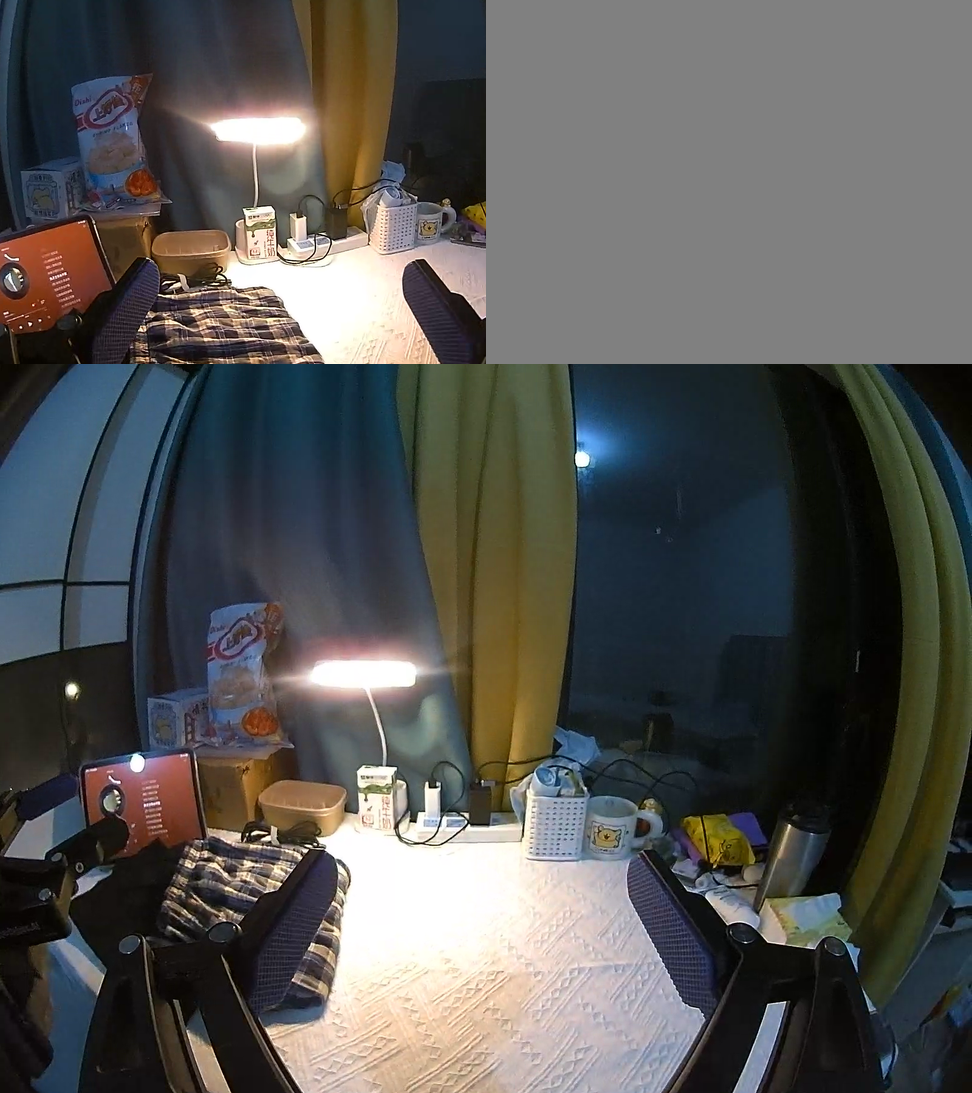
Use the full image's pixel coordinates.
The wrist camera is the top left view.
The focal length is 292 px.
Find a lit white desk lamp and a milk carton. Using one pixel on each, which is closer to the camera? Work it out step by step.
Lit white desk lamp: pixel (258, 131), depth ≈ 51.8 cm
Milk carton: pixel (260, 240), depth ≈ 61.2 cm
Depths: 51.8 < 61.2
Closer: lit white desk lamp
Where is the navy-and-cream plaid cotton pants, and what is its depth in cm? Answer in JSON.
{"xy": [217, 358], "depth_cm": 29.1}
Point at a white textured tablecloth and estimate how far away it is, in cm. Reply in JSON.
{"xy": [379, 363], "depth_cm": 32.3}
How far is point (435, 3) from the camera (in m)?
0.840
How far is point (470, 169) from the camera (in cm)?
87.3
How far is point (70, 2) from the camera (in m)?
0.442
